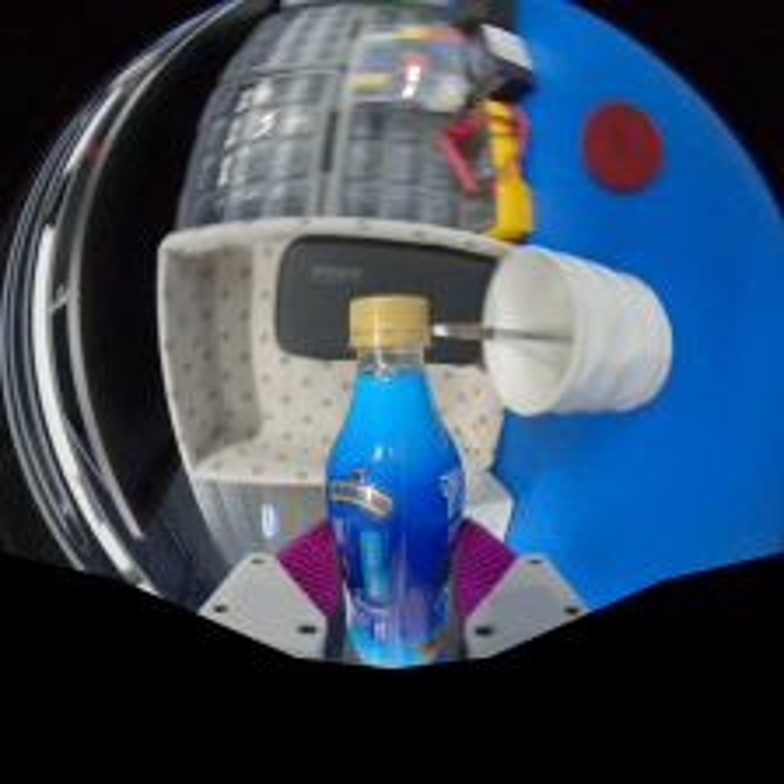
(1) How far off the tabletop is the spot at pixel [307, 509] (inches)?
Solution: It's 8.8 inches up.
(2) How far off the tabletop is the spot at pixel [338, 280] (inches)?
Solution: Its height is 7.0 inches.
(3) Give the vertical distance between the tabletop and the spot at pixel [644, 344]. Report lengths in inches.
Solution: It's 1.8 inches up.
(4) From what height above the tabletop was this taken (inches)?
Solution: It's 7.3 inches up.
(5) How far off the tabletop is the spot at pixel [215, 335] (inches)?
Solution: It's 12.5 inches up.
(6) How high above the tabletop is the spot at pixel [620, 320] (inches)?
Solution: Its height is 2.6 inches.
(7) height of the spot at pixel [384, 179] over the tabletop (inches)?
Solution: It's 5.0 inches up.
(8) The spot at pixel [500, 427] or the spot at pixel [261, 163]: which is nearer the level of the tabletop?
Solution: It's the spot at pixel [500, 427].
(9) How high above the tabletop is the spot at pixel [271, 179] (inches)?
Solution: It's 10.3 inches up.
